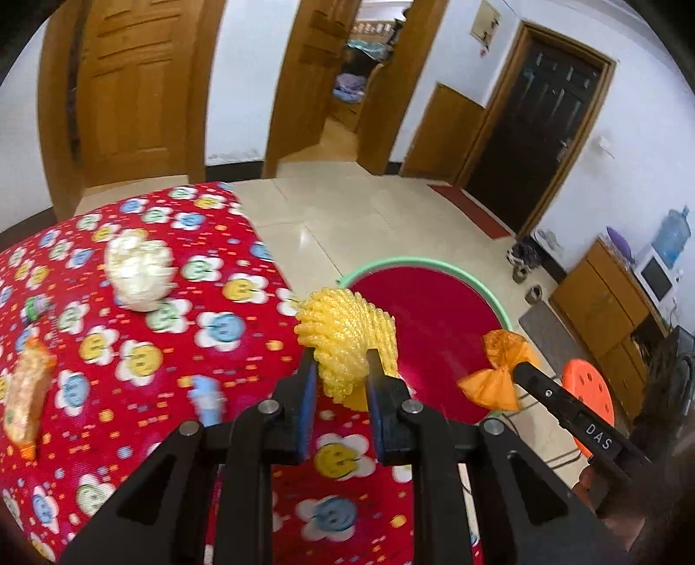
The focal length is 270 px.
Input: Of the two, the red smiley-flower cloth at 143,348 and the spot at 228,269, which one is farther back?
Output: the spot at 228,269
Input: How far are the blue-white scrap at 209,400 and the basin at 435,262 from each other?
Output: 31.8cm
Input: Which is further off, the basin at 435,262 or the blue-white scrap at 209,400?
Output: the basin
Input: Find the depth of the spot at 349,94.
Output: 281.6cm
